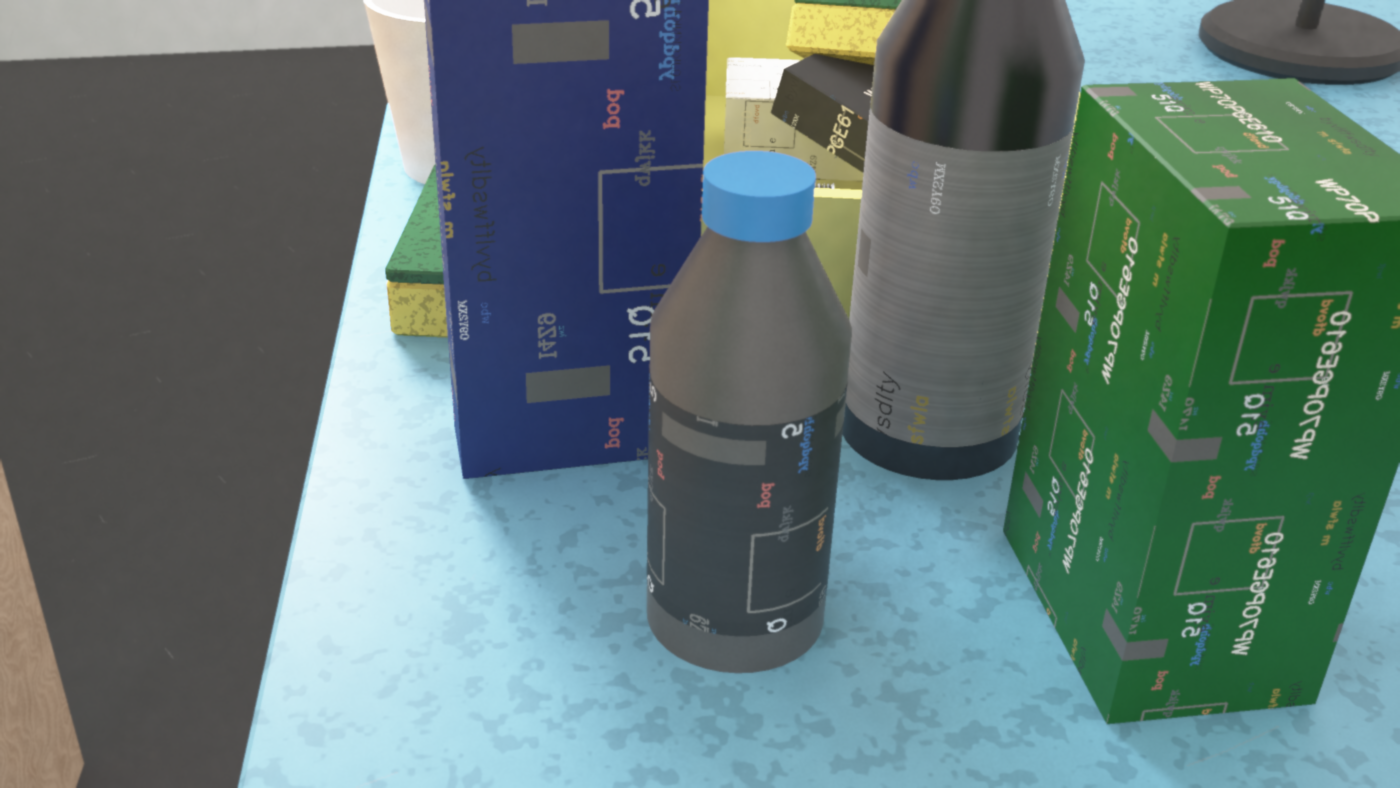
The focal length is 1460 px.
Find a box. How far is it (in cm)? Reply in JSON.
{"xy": [1211, 394], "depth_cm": 37.3}
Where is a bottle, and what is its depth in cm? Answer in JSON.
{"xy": [745, 425], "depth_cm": 40.0}
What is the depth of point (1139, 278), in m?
0.40
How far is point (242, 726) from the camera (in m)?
1.40
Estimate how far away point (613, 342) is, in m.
0.51
